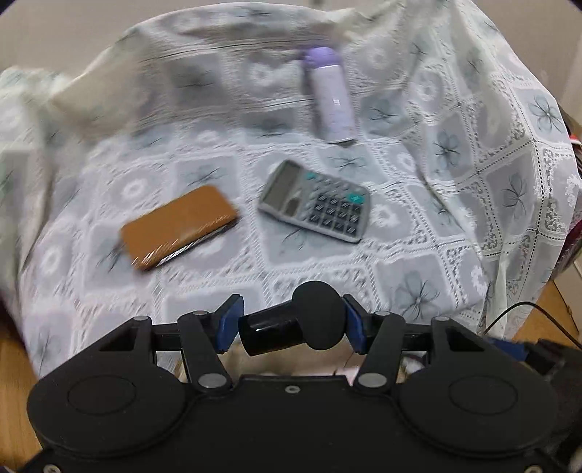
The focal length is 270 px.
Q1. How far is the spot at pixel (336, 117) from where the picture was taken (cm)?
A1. The spot at pixel (336, 117) sits about 45.5 cm away.

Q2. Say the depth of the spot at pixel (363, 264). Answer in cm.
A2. 31.4 cm from the camera.

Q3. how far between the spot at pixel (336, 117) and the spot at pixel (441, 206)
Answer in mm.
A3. Roughly 243 mm in a straight line.

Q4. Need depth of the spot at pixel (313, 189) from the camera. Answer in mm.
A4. Roughly 384 mm.

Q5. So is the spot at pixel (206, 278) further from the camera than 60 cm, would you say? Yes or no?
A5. No.

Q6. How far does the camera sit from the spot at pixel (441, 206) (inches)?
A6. 16.0 in, roughly.

